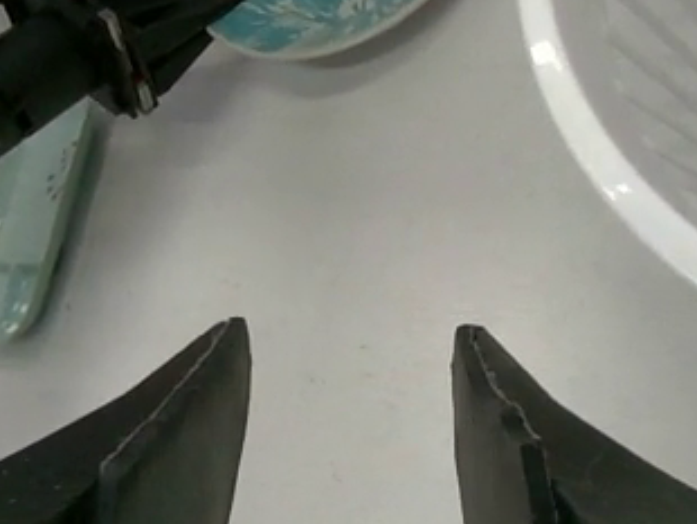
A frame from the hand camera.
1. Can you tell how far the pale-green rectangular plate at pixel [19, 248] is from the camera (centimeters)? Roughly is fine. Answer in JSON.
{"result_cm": 71}
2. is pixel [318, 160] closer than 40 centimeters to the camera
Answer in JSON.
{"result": false}
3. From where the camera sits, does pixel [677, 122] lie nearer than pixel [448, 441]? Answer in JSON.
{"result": true}
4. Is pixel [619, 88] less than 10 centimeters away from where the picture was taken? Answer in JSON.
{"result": false}
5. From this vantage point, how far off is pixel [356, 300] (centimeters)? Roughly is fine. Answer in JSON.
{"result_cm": 48}
